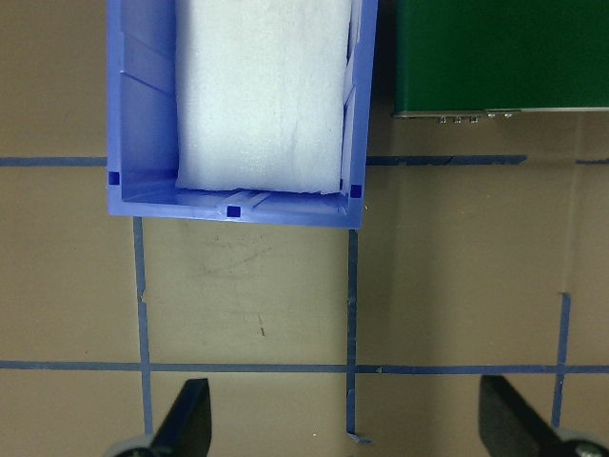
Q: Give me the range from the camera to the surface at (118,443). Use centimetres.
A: 53.1 cm
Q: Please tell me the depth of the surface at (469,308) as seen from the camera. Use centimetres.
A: 49.7 cm
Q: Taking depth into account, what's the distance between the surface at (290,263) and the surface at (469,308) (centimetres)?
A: 20.8 cm
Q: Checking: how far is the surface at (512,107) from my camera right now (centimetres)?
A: 39.3 cm
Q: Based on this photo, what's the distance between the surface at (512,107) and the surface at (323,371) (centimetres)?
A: 34.1 cm
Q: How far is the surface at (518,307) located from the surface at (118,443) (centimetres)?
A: 49.6 cm
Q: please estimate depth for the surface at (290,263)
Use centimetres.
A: 49.4 cm
